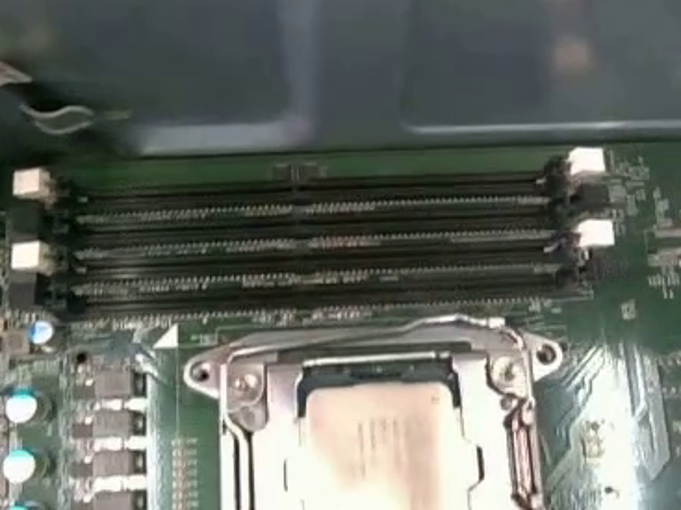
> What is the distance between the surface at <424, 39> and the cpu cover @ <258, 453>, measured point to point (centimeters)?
Approx. 10.8 centimeters
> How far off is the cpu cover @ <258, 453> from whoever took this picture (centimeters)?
Approx. 18.6 centimeters
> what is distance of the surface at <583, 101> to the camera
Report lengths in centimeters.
Approx. 20.2 centimeters
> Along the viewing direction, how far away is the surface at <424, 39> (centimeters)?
Approx. 17.2 centimeters
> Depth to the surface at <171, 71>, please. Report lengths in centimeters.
Approx. 18.4 centimeters
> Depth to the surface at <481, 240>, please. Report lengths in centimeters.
Approx. 20.9 centimeters
